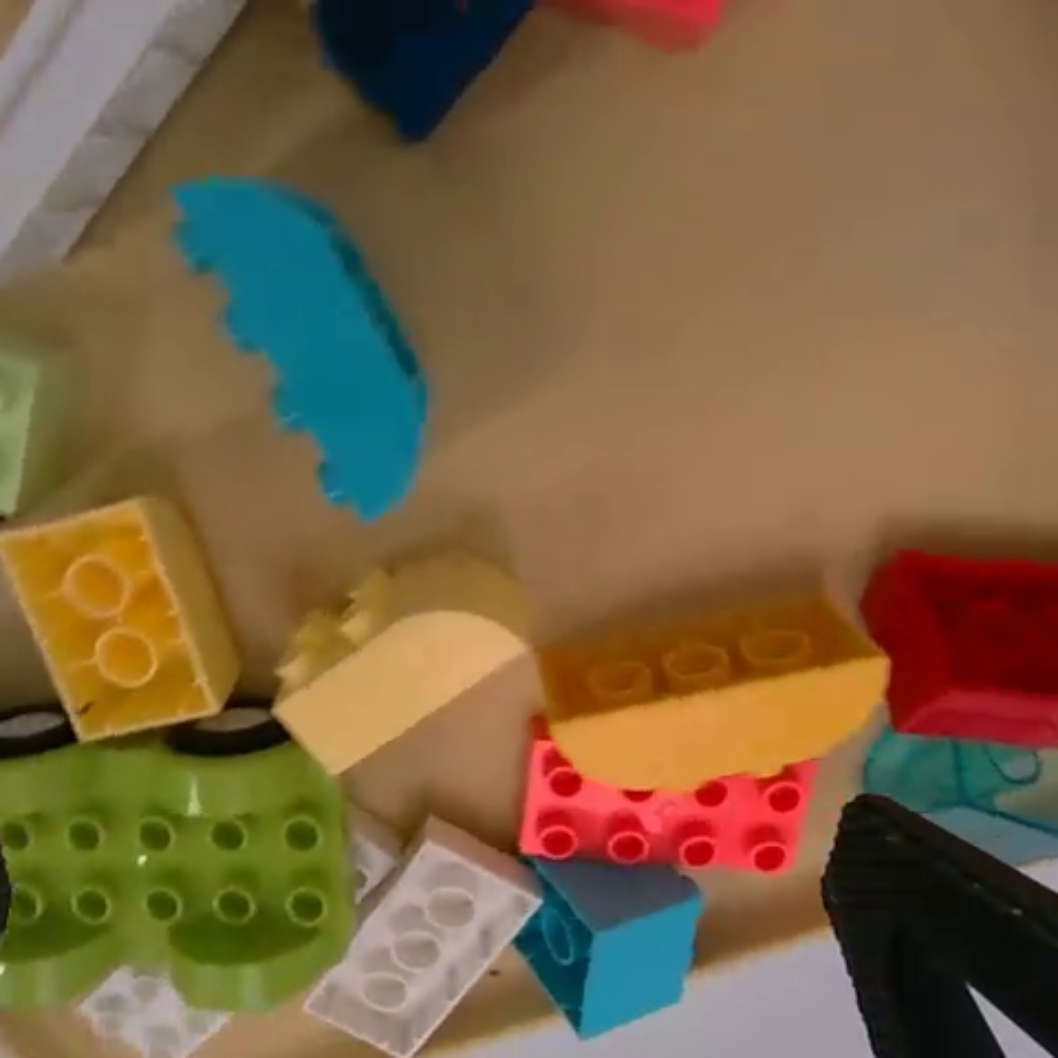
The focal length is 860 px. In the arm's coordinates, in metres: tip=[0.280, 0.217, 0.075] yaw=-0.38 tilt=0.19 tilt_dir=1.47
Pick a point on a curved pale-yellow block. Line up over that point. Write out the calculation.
Curved pale-yellow block: pixel (402, 655)
Where the gripper would land: (438, 620)
Offset right in the image: about -0.007 m
Offset up in the image: about -0.008 m
Image right, in the arm's axes = (cos(yaw), sin(yaw)) = (cos(-0.38), sin(-0.38)) = (0.929, -0.371)
Image up, in the arm's axes = (-sin(yaw), cos(yaw)) = (0.371, 0.929)
Move = offset right * image right + offset up * image up = -0.007 * (0.929, -0.371) + (-0.008) * (0.371, 0.929) = (-0.009, -0.005) m
Goal = tip + move = (0.280, 0.217) + (-0.009, -0.005) = (0.271, 0.212) m
Length of the move = sqrt((-0.009)^2 + (-0.005)^2) = 0.010 m
Lined up before moving (within 0.02 m)? 0.010 < 0.02, so yes
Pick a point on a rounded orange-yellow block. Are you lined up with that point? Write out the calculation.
Rounded orange-yellow block: pixel (708, 691)
Where the gripper would land: (438, 620)
Offset right in the image: about 0.052 m
Offset up in the image: about -0.015 m
Image right, in the arm's axes = (cos(yaw), sin(yaw)) = (cos(-0.38), sin(-0.38)) = (0.929, -0.371)
Image up, in the arm's axes = (-sin(yaw), cos(yaw)) = (0.371, 0.929)
Move = offset right * image right + offset up * image up = 0.052 * (0.929, -0.371) + (-0.015) * (0.371, 0.929) = (0.043, -0.033) m
Goal = tip + move = (0.280, 0.217) + (0.043, -0.033) = (0.323, 0.184) m
Length of the move = sqrt(0.043^2 + (-0.033)^2) = 0.054 m
Lined up (within 0.02 m)? 0.054 >= 0.02, so no
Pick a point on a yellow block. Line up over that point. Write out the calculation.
Yellow block: pixel (122, 618)
Where the gripper would land: (438, 620)
Offset right in the image: about -0.066 m
Offset up in the image: about -0.006 m
Image right, in the arm's axes = (cos(yaw), sin(yaw)) = (cos(-0.38), sin(-0.38)) = (0.929, -0.371)
Image up, in the arm's axes = (-sin(yaw), cos(yaw)) = (0.371, 0.929)
Move = offset right * image right + offset up * image up = -0.066 * (0.929, -0.371) + (-0.006) * (0.371, 0.929) = (-0.064, 0.019) m
Goal = tip + move = (0.280, 0.217) + (-0.064, 0.019) = (0.216, 0.236) m
Length of the move = sqrt((-0.064)^2 + 0.019^2) = 0.067 m
Lined up before moving (within 0.02 m)? 0.067 >= 0.02, so no
